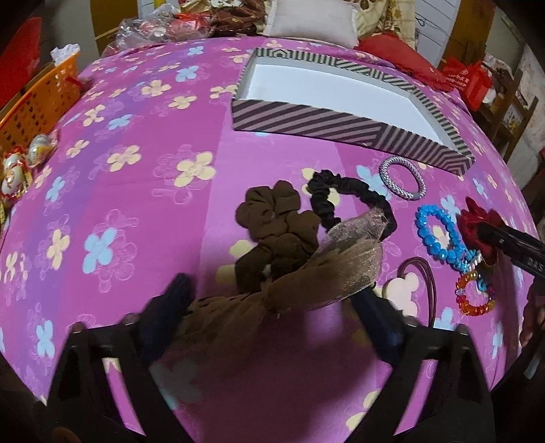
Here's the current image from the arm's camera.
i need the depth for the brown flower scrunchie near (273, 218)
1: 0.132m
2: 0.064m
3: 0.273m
1: 0.132m
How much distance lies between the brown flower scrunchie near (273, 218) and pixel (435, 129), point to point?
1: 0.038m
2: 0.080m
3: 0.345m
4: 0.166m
3: 0.345m
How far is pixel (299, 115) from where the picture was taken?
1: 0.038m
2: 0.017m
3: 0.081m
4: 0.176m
4: 0.176m
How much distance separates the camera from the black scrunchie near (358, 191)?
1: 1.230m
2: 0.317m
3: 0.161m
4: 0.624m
3: 0.161m
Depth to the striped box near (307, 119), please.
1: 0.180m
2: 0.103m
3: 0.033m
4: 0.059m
1: 0.180m
